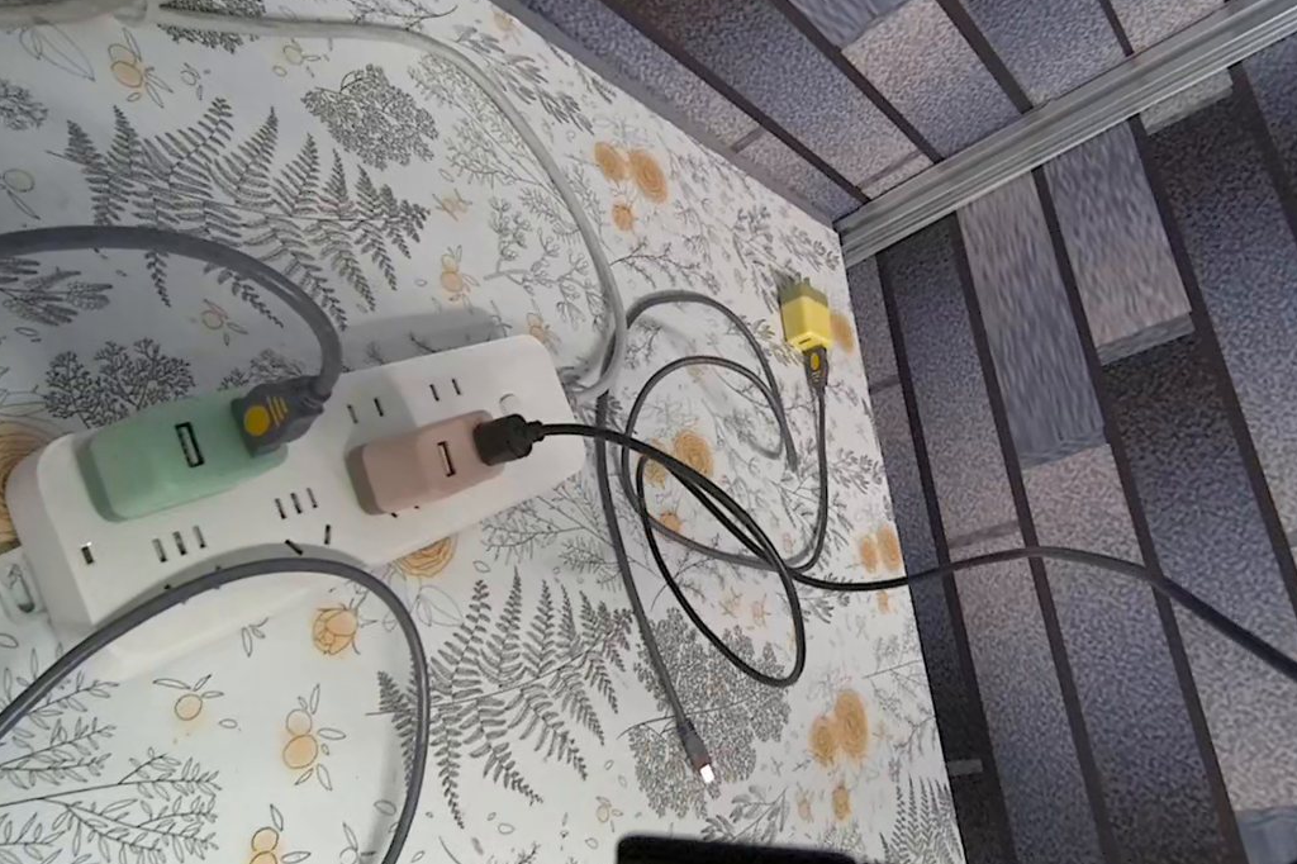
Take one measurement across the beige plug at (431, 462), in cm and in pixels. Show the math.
True size ≈ 4.8 cm
Opposite edges: (355, 485), (476, 450)
Size in the image = sqrt((476 - 355)^2 + (485 - 450)^2) = 126 px
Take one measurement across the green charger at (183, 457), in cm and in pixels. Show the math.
True size ≈ 2.8 cm
Opposite edges: (165, 403), (197, 499)
Size in the image = sqrt((197 - 165)^2 + (499 - 403)^2) = 101 px
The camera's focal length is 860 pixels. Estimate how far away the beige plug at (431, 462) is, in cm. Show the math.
Distance = focal length * true size / size in the image = 860 * 4.8 / 126 = 32.8 cm
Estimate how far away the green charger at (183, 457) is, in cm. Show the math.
Distance = focal length * true size / size in the image = 860 * 2.8 / 101 = 23.8 cm
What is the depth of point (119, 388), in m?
0.309
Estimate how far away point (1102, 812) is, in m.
0.697
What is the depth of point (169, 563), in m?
0.279
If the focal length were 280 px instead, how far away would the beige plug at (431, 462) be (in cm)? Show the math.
Distance = focal length * true size / size in the image = 280 * 4.8 / 126 = 10.7 cm
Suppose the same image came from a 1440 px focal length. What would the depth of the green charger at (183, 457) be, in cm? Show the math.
Distance = focal length * true size / size in the image = 1440 * 2.8 / 101 = 39.9 cm
